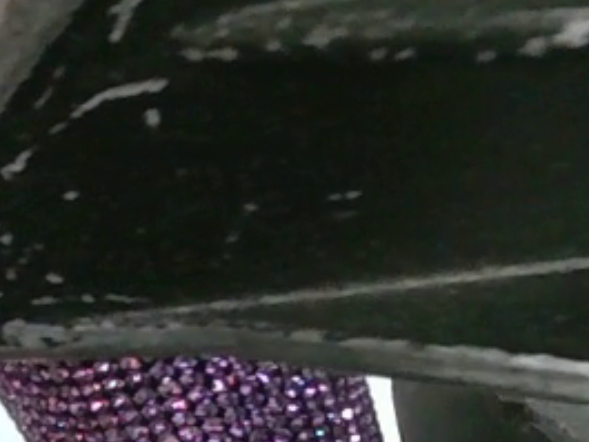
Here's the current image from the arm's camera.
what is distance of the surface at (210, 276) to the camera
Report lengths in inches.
about 2.7 in

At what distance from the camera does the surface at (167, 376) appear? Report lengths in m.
about 0.092 m

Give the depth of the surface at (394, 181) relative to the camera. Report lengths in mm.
about 62 mm

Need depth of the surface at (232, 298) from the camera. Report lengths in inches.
about 2.7 in

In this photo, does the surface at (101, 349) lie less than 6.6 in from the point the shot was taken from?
yes

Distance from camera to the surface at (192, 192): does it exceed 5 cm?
yes

